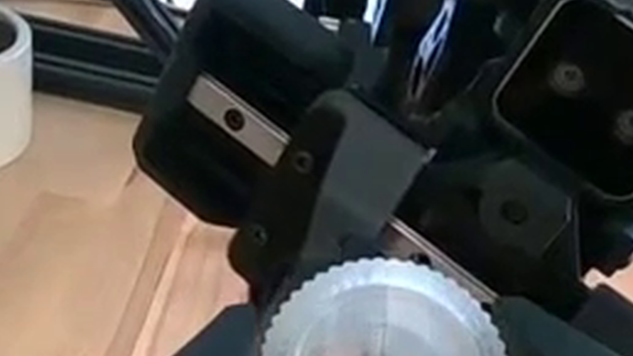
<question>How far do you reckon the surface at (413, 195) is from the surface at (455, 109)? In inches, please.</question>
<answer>It's about 0.9 inches.</answer>
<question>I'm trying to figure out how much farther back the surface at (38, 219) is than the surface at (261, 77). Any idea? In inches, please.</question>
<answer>9.8 inches.</answer>
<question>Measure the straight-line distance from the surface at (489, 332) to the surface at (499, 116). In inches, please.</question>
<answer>Estimated: 3.9 inches.</answer>
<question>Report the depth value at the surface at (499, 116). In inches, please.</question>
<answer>Roughly 7.4 inches from the viewpoint.</answer>
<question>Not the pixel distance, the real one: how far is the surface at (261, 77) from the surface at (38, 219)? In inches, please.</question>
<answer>11.5 inches</answer>
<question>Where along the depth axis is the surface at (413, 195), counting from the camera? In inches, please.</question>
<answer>The camera is 7.6 inches from the surface at (413, 195).</answer>
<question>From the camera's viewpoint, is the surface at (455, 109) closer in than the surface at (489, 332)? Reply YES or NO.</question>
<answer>NO</answer>
